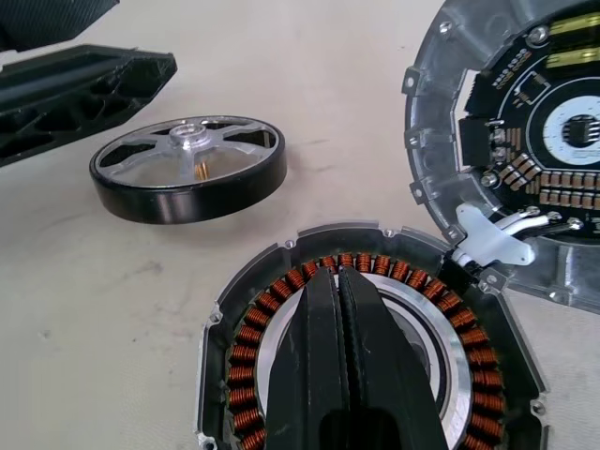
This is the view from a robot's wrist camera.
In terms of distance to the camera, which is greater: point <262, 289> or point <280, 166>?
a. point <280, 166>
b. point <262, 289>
a.
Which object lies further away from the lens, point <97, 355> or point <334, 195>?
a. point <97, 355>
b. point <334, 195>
b.
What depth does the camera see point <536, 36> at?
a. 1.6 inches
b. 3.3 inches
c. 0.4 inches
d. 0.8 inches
b.
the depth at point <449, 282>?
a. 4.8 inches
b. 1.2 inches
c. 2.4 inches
a.
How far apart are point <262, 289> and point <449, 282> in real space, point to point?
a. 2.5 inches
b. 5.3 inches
a.
